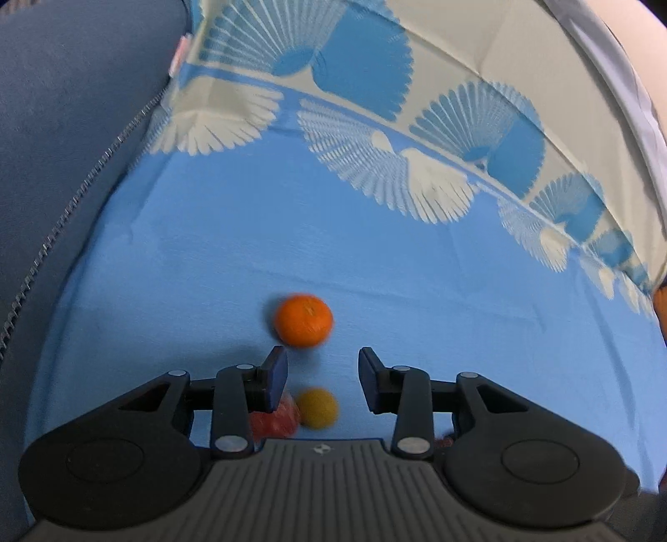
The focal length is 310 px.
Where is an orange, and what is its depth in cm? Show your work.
Pixel: (304, 320)
Edges: (274, 320), (333, 320)
Apparent size = 333 - 274 = 59 px
Actual size ≈ 3.8 cm
Depth = focal length * actual size / apparent size = 310 * 3.8 / 59 = 20.0 cm
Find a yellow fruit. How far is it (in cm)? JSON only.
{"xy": [318, 405], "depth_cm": 16.8}
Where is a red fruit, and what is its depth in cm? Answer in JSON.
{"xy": [281, 424], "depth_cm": 15.0}
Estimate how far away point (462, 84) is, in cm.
33.4
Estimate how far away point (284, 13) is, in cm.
25.2
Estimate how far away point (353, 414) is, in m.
0.191
